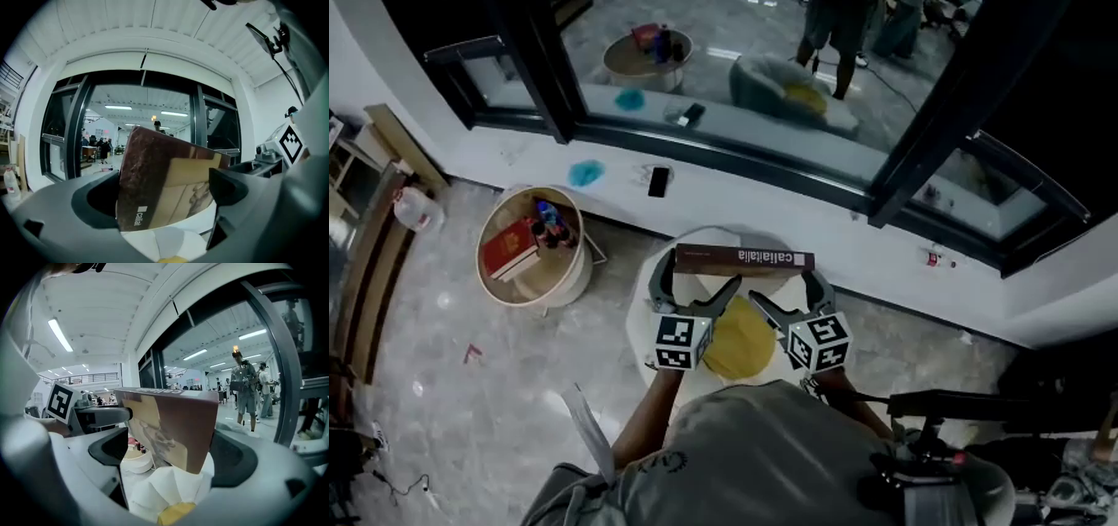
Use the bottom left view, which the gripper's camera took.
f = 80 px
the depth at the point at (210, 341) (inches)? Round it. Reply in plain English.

From the viewpoint of this photo, the point at (210, 341) is 96in away.

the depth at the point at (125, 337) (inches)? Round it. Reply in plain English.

From the viewpoint of this photo, the point at (125, 337) is 71in away.

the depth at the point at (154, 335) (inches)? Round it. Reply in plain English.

From the viewpoint of this photo, the point at (154, 335) is 46in away.

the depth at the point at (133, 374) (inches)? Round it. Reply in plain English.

From the viewpoint of this photo, the point at (133, 374) is 81in away.

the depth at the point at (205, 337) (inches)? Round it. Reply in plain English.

From the viewpoint of this photo, the point at (205, 337) is 87in away.

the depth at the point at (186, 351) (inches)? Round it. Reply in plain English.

From the viewpoint of this photo, the point at (186, 351) is 131in away.

